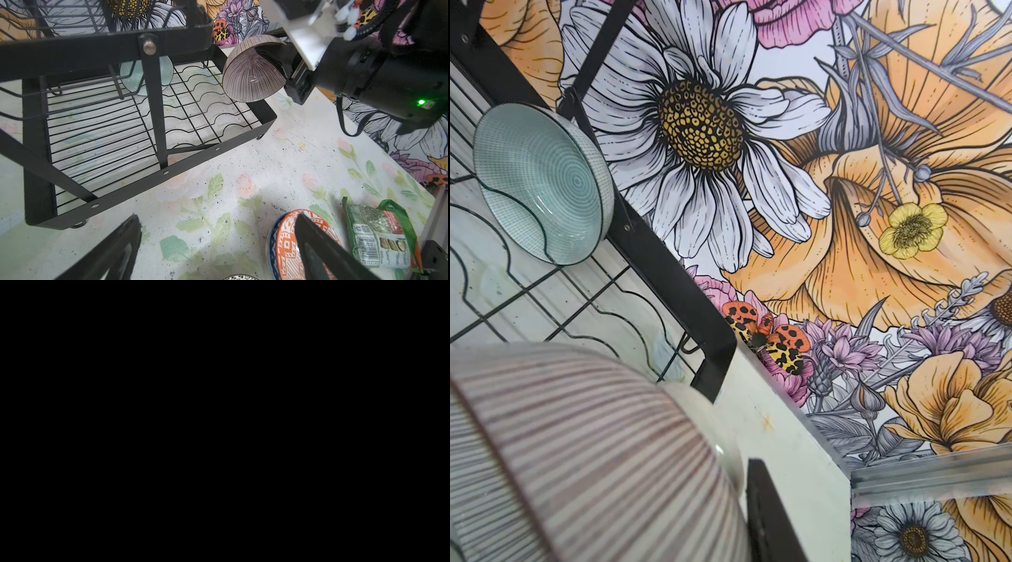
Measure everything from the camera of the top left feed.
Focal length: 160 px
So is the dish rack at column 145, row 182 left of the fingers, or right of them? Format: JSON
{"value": "left"}

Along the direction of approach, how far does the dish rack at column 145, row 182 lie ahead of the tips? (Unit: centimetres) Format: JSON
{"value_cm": 12.1}

